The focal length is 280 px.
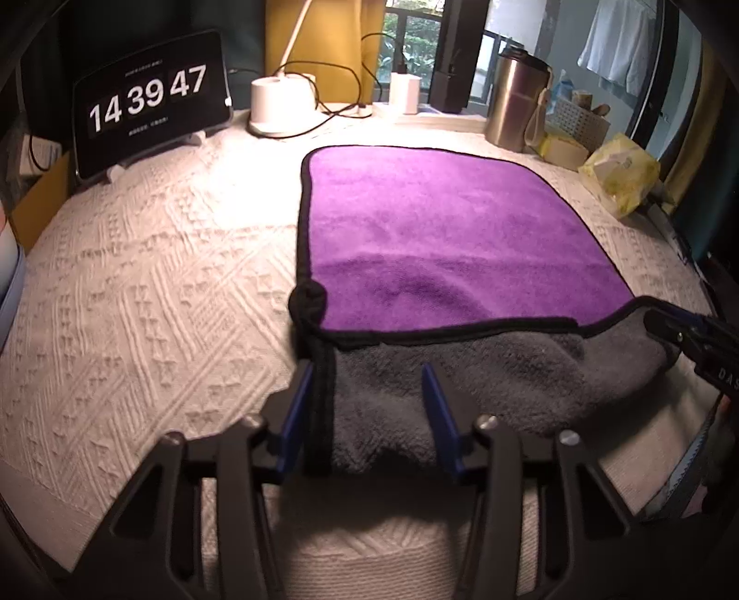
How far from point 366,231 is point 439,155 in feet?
0.582

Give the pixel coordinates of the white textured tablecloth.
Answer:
(139,300)

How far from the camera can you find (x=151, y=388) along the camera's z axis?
11.3 cm

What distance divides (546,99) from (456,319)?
387 millimetres

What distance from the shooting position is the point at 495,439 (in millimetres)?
68

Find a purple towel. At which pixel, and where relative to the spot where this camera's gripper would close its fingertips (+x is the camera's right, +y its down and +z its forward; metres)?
(444, 231), offset (0.058, -0.085, 0.071)

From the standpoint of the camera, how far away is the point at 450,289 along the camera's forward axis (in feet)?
0.541

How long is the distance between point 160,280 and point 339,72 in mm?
381

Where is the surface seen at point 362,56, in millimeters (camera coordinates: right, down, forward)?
(-6, -366, 312)

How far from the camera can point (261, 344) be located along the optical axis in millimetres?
140

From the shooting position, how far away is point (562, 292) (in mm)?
176

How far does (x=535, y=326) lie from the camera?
13.4cm

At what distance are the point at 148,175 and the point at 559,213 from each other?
0.478m

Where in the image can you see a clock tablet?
(153, 97)

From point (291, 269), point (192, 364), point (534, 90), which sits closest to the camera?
point (192, 364)

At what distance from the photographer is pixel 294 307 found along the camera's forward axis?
0.461 ft

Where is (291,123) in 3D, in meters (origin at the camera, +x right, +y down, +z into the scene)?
(-0.100, -0.232, 0.315)

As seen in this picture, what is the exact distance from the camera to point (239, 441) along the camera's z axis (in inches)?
2.58

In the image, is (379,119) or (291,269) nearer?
(291,269)

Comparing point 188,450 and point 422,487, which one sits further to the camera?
point 422,487
